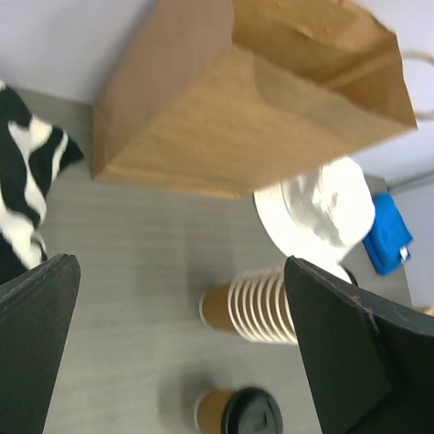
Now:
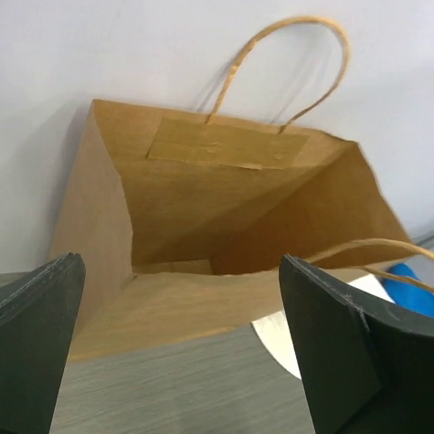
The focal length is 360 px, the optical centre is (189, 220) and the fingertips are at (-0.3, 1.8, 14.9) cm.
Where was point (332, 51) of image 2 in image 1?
out of view
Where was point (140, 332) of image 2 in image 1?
[181, 149]
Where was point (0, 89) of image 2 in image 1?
out of view
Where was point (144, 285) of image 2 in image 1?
[228, 68]
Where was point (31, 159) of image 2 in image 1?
out of view
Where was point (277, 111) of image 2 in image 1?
out of view
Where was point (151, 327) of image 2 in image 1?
[194, 146]
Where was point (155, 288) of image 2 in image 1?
[229, 79]
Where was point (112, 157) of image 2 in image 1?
out of view
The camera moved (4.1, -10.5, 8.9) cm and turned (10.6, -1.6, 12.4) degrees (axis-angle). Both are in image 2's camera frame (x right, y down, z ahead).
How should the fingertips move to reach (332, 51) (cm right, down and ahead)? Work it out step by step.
Match in image 1: out of view, so can't triangulate
Estimated depth ≈ 26.6 cm
Right of the camera ≈ 10.7 cm
Down from the camera ≈ -12.6 cm
From the fingertips = (right, down, depth) − fingertips = (10.7, -12.6, 26.6) − (-0.3, 1.8, 14.9) = (11.0, -14.4, 11.7) cm
Between the fingers? no
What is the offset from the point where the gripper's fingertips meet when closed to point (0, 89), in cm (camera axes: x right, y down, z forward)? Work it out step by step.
Match in image 1: out of view, so can't triangulate
Estimated depth ≈ 22.2 cm
Right of the camera ≈ -11.8 cm
Down from the camera ≈ -8.2 cm
From the fingertips = (right, down, depth) − fingertips = (-11.8, -8.2, 22.2) − (-0.3, 1.8, 14.9) = (-11.5, -10.0, 7.3) cm
Between the fingers? no
